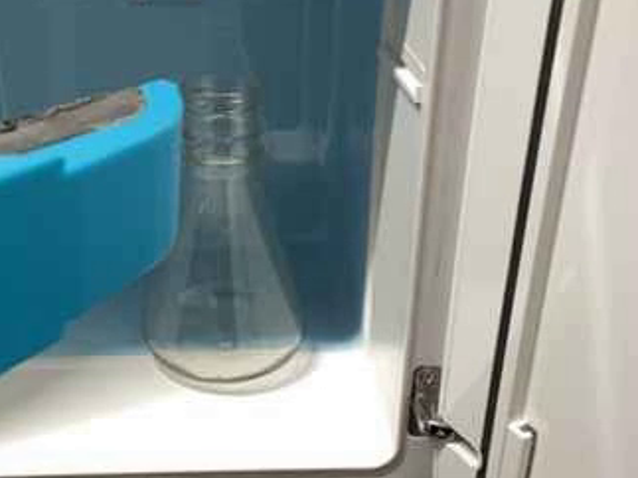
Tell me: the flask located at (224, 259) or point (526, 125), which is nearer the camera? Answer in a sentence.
Of point (526, 125) and the flask located at (224, 259), the one nearer the lens is point (526, 125).

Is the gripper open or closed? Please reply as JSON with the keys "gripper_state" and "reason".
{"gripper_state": "unclear", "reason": "Only one finger is in view, so the gap between the fingers can't be seen."}

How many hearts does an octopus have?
An octopus has three hearts.

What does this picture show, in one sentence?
It shows a blue gripper finger beside a clear conical glass flask inside a white compartment with a blue back.

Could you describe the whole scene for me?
An empty-looking clear glass flask with a threaded neck stands on the white floor of a cabinet-like compartment with a blue back. A bright blue gripper finger with a worn grey pad reaches in from the left. On the right are pale panels with a dark vertical strip and a small metal fitting.

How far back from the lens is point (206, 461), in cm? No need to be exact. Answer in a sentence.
From where the picture was taken, point (206, 461) is about 38 cm away.

